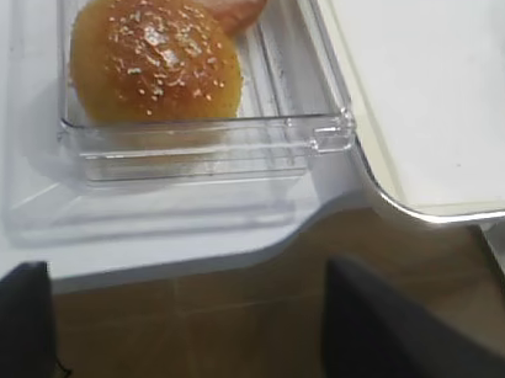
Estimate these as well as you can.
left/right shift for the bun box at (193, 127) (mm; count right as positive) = +6
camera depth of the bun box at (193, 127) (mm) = 266
